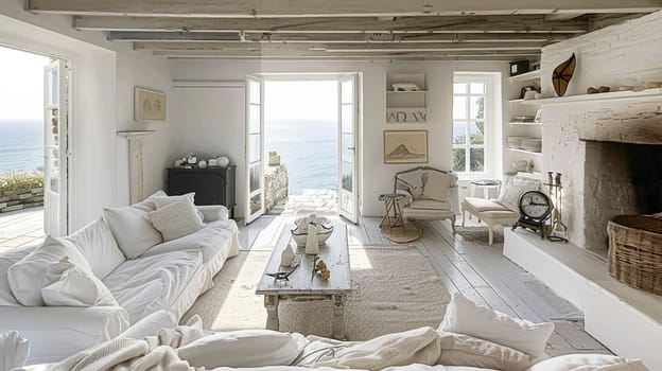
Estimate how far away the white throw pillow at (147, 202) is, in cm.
416.6
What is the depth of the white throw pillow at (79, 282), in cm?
220.1
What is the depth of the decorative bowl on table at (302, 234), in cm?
391.4
